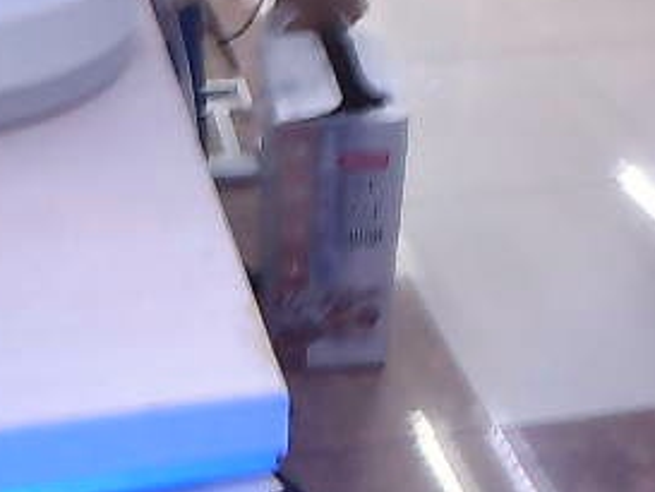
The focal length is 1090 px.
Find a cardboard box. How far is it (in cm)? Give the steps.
Position in the image: (332, 116)
Edges: (265, 172), (404, 172)
Size in the image = 404 − 265 = 139 px
Real size ≈ 17.8 cm
Distance = focal length × real size ÷ size in the image = 1090 × 17.8 ÷ 139 = 139.6 cm
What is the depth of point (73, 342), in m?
0.351
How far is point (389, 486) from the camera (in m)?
1.378
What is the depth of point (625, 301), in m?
1.715
